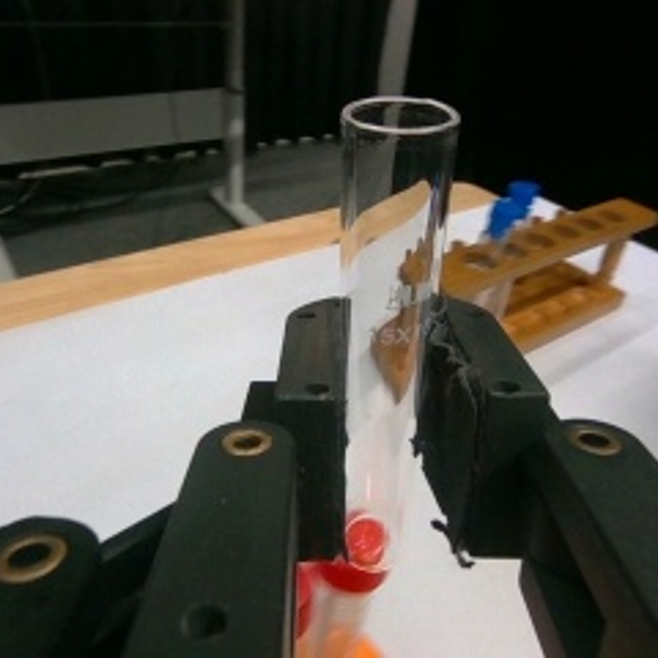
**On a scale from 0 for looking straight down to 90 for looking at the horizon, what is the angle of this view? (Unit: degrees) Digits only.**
55

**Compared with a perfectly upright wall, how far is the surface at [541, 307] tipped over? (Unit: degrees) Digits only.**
88

